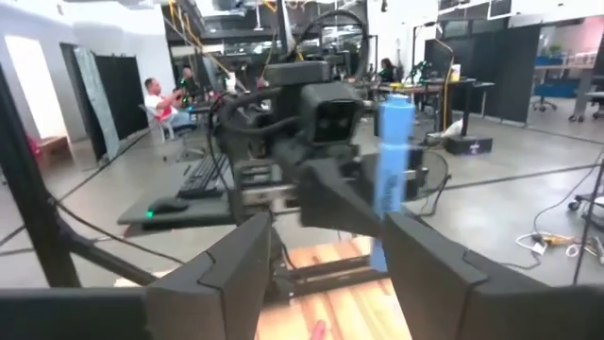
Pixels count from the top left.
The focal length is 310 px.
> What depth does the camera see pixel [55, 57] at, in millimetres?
4704 mm
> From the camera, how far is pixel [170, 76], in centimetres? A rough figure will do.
542 cm
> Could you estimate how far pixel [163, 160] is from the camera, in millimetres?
4465 mm
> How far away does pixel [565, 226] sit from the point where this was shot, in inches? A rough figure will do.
94 in
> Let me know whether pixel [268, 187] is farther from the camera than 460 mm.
No
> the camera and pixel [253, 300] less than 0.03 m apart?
No
